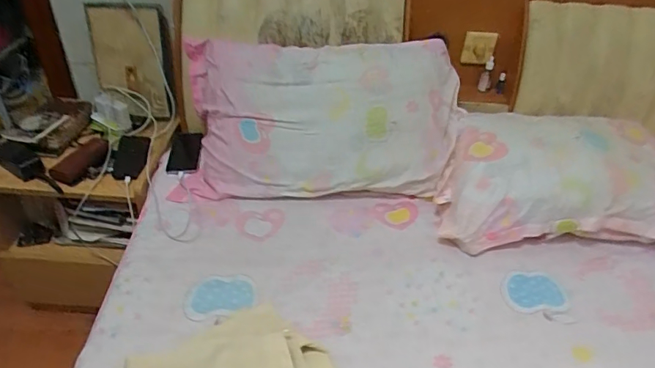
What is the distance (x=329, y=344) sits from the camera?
802mm

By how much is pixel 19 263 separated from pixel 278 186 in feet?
2.632

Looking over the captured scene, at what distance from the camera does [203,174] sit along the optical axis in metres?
1.103

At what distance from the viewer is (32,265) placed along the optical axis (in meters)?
1.281

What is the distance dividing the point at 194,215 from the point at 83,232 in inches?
17.23

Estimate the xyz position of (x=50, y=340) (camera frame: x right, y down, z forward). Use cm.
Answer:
(-81.2, 45.9, 135.0)

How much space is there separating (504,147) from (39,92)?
2.185 m

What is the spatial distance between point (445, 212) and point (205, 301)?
0.547m

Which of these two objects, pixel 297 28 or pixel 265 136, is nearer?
pixel 265 136

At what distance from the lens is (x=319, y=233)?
40.19 inches

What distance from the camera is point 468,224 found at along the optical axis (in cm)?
98.1

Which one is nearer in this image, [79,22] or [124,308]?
[124,308]

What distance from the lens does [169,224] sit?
1004mm

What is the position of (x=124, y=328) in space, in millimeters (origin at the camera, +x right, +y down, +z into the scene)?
(-358, 254, 812)

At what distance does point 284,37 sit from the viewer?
1231 mm

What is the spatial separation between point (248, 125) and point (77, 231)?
1.939 feet

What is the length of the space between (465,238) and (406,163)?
0.691 ft

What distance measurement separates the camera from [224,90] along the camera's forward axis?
1.120m

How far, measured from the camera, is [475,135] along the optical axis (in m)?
1.113

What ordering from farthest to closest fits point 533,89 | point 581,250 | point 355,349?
point 533,89 → point 581,250 → point 355,349

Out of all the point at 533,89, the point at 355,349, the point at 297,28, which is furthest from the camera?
the point at 533,89

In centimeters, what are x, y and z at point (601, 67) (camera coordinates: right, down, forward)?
(75.4, -32.0, 126.8)

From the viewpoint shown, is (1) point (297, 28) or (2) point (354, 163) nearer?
(2) point (354, 163)
